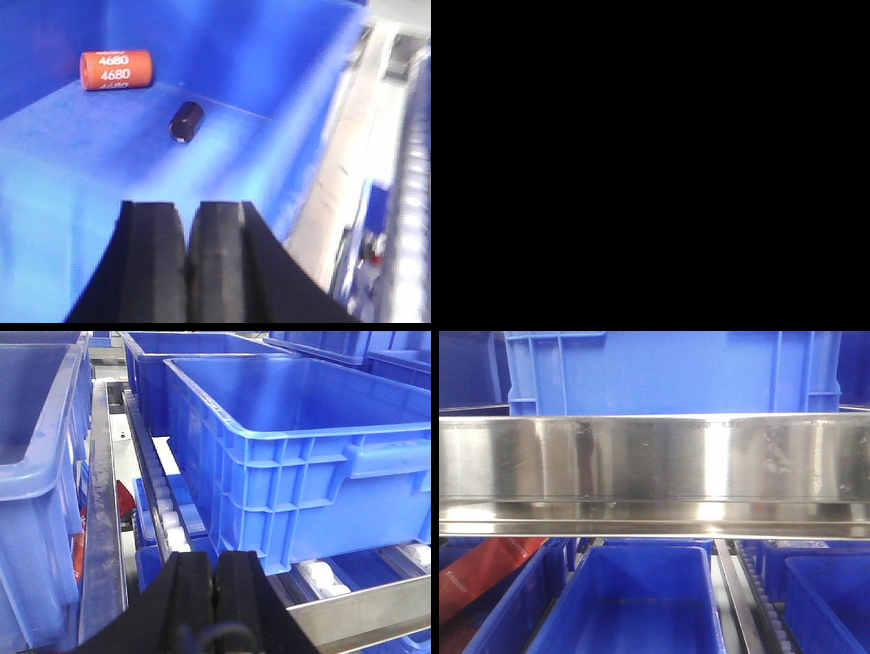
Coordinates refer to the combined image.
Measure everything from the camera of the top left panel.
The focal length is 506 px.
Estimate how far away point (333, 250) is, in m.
0.390
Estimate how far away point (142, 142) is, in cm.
52.3
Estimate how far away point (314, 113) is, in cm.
29.9
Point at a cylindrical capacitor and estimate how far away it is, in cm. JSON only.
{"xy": [187, 122], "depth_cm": 53.2}
